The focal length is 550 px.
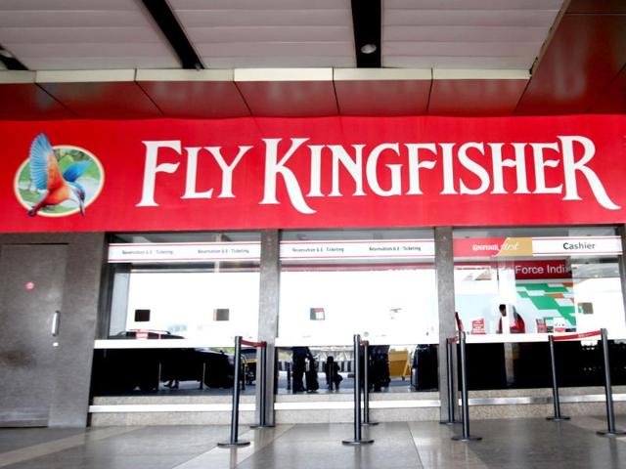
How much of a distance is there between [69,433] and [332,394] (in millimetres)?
2745

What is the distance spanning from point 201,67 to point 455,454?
450cm

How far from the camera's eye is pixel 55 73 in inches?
236

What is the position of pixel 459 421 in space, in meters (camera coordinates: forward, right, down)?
(5.80, 1.54, 1.97)

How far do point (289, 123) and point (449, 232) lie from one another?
2.35 meters

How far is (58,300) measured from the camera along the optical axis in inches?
253

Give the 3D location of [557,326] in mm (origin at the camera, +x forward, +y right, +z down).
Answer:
(6324, 2805, 1062)

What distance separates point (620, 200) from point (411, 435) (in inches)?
149

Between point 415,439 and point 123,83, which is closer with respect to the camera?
point 415,439

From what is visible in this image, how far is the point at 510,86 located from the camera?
19.9 ft

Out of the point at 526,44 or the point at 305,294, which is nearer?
the point at 526,44

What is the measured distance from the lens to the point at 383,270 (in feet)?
21.2

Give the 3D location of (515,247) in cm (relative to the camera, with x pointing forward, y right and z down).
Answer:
(646, 238, 16)

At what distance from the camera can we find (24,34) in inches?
210

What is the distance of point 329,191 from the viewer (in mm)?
6535

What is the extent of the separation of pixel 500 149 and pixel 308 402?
372 centimetres

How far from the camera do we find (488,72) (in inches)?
233

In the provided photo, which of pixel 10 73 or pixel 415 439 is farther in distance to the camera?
pixel 10 73

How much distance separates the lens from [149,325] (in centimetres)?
639

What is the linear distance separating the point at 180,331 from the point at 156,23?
3.31 meters

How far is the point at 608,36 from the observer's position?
16.6 ft
